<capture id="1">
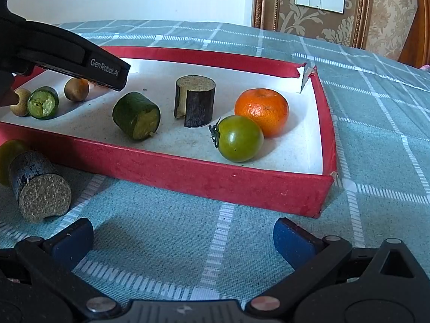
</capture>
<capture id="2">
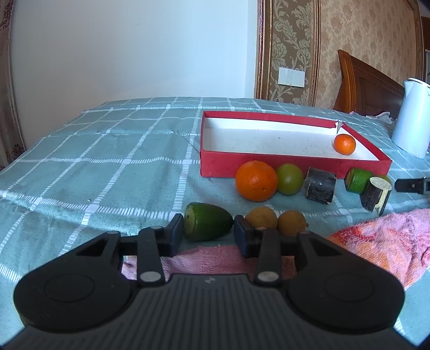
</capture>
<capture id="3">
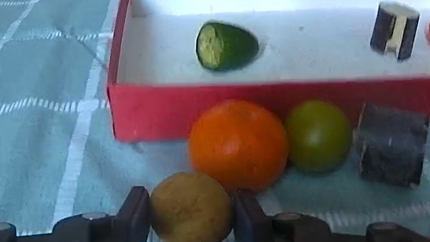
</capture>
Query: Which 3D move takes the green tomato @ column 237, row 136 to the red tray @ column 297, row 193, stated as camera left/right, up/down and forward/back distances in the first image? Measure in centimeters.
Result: Right by 2.9 cm; down by 3.5 cm; back by 3.6 cm
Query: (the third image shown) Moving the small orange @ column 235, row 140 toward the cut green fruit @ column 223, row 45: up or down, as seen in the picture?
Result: Up
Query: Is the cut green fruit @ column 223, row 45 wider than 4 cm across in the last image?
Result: No
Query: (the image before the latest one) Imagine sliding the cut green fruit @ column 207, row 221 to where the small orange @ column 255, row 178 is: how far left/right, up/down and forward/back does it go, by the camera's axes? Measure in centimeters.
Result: Right by 4.5 cm; up by 2.9 cm; forward by 4.7 cm
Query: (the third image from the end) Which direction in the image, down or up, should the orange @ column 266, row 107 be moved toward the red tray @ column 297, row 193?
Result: Down
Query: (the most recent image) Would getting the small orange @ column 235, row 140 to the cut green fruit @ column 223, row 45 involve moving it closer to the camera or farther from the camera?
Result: Farther
